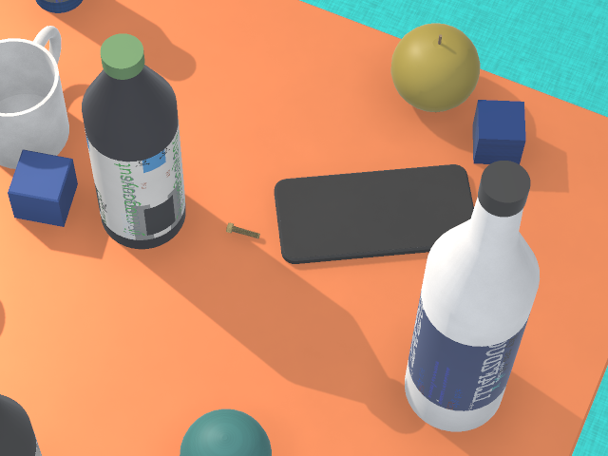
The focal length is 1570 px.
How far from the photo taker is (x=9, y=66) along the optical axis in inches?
50.75

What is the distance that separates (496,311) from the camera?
1.019 meters

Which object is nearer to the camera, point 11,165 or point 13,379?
point 13,379

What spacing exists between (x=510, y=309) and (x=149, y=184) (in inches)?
12.07

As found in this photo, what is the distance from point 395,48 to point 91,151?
0.292 m

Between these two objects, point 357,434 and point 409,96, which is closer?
point 357,434

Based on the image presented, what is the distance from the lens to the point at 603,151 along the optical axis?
1314 mm

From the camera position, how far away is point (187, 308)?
4.046 feet

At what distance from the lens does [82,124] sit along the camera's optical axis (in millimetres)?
1316

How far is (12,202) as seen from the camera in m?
1.247

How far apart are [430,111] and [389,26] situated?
92.4 centimetres

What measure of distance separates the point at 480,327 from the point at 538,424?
0.626 ft

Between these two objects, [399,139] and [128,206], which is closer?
[128,206]

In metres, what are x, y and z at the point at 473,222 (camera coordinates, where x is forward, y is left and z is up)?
(0.979, -0.106, 0.003)

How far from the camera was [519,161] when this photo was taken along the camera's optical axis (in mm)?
1300

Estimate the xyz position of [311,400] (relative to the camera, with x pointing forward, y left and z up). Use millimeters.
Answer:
(1196, -5, -132)

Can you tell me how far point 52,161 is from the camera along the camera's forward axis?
124.9 cm
